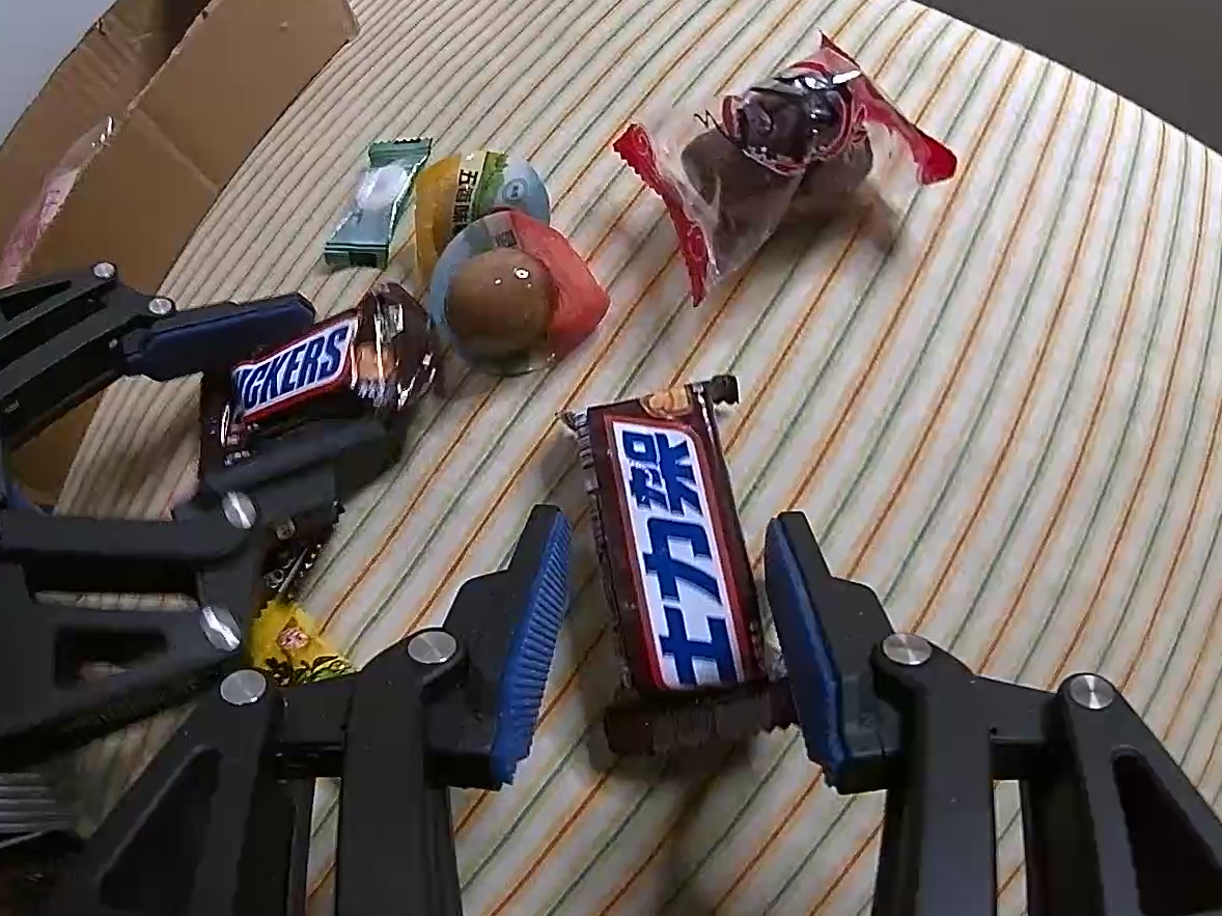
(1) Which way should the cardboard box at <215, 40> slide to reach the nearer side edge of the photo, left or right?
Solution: left
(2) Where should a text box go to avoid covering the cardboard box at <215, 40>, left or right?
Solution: right
